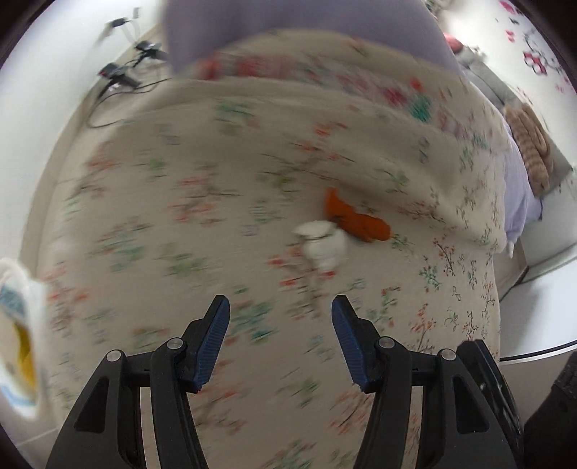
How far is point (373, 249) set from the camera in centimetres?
20.1

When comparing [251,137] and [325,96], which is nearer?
[325,96]

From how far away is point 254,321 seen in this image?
0.507 ft

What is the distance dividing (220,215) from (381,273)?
15.5cm

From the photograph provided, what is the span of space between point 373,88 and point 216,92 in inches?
4.46

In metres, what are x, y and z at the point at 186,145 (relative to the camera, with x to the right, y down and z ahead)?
(-0.082, -0.084, 0.166)

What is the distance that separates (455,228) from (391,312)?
0.445 feet

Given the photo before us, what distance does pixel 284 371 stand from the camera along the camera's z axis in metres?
0.15

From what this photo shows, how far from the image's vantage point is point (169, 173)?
17.2cm

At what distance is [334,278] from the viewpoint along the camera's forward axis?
18.1 centimetres

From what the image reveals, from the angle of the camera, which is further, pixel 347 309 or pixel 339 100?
pixel 339 100

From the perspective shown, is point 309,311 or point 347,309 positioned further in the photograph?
point 309,311

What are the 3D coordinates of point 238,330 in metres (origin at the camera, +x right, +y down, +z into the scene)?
(-0.031, 0.062, 0.149)

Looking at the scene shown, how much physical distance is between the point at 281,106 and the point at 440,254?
250 millimetres

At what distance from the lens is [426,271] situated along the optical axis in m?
0.21

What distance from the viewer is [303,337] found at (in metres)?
0.16

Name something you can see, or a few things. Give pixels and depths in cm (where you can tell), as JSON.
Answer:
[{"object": "purple pillow", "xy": [288, 21]}, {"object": "floral bedspread", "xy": [216, 180], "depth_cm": 18.2}, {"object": "crumpled white wad", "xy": [322, 245], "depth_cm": 17.9}, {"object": "orange scrap", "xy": [356, 220], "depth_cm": 18.8}, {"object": "white ledge", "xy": [541, 318]}, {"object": "white trash bin", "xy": [20, 324]}]

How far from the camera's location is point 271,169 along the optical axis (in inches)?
7.23
